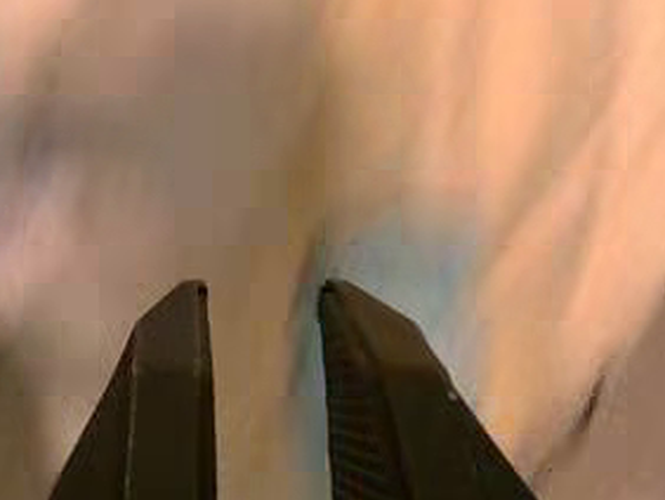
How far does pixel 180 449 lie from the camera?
0.077 m

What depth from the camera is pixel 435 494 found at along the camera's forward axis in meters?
0.077

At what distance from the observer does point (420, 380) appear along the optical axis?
0.088 meters

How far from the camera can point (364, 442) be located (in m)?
0.089

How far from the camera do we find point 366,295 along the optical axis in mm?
106

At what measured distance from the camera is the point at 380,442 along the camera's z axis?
84mm

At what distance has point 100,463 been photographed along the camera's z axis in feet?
0.251

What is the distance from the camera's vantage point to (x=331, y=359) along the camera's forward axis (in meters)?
0.105

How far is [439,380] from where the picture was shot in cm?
8.9
